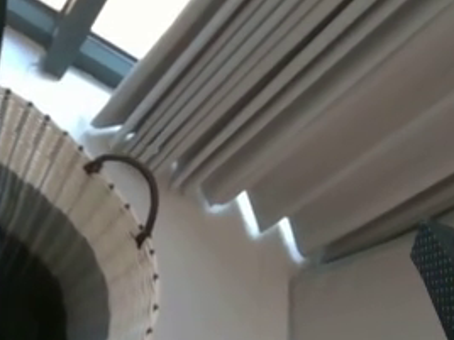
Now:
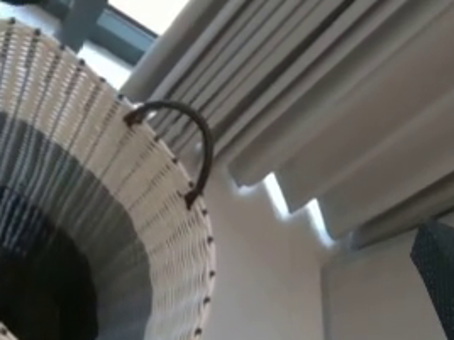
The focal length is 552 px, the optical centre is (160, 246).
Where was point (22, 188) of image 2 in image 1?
[1, 219]
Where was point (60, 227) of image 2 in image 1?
[34, 253]
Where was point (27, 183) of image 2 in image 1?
[5, 215]
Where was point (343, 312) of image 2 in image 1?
[307, 323]
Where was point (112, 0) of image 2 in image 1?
[95, 27]
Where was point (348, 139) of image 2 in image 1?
[313, 163]
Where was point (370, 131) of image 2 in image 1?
[333, 156]
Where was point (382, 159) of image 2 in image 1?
[344, 182]
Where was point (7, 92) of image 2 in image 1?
out of view
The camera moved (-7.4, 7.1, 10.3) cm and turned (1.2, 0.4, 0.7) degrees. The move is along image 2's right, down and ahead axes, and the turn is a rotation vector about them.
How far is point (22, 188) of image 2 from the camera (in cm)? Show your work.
Same point in image 1: (1, 219)
Lens distortion: small
Without the rotation = (1, 219) rotated by (-1.2, -0.4, -0.7) degrees = (-3, 233)
Parallax in y = 233 − 188 = 45 px
Pixels from centre = 233 − 246 = -13 px
Depth = (focal length × move down − pixels from centre × move ahead) ÷ parallax = (552 × 7.1 − (-13) × 10.3) ÷ 45 = (3919.2 − (-133.9)) ÷ 45 = 4053.1 ÷ 45 = 90.1 cm
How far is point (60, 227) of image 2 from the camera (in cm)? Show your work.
Same point in image 1: (34, 253)
Lens distortion: small
Without the rotation = (34, 253) rotated by (-1.2, -0.4, -0.7) degrees = (30, 266)
Parallax in y = 266 − 227 = 39 px
Pixels from centre = 266 − 246 = 20 px
Depth = (focal length × move down − pixels from centre × move ahead) ÷ parallax = (552 × 7.1 − 20 × 10.3) ÷ 39 = (3919.2 − 206) ÷ 39 = 3713.2 ÷ 39 = 95.2 cm
